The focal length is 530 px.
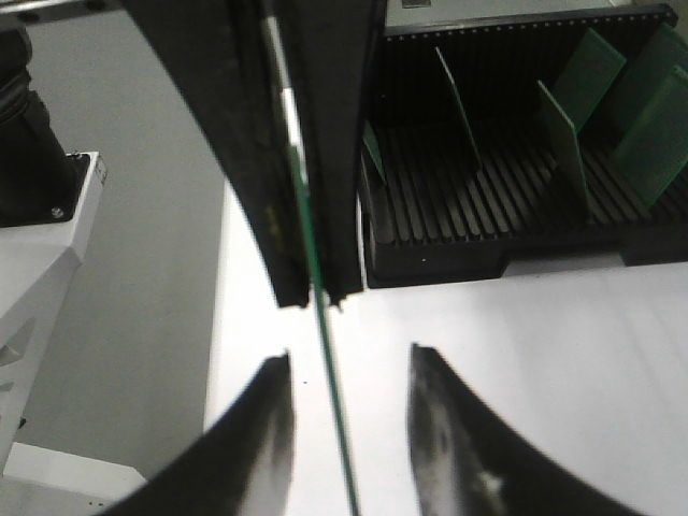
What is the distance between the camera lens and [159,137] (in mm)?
1643

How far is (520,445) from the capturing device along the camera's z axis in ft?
0.25

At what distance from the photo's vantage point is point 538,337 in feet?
1.11

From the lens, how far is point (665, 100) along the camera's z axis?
0.35m

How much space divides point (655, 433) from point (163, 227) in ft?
4.16

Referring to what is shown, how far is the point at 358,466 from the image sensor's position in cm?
29.1

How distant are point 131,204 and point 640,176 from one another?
1.33 meters

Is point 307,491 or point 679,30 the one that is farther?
point 679,30

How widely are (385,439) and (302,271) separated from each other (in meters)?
0.22

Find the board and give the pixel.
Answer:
(337, 409)

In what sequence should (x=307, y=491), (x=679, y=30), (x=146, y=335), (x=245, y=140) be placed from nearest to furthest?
(x=245, y=140)
(x=307, y=491)
(x=679, y=30)
(x=146, y=335)

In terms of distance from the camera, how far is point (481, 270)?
36.7 centimetres

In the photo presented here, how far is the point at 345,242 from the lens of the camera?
0.340 feet

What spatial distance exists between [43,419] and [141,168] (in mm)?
754

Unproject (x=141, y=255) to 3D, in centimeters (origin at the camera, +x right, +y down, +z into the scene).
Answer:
(-49.6, 2.4, 132.2)

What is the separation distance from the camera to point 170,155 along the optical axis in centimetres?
158.2

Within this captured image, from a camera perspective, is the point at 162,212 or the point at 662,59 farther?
the point at 162,212

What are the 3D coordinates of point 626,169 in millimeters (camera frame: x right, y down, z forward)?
(202, -54, 379)
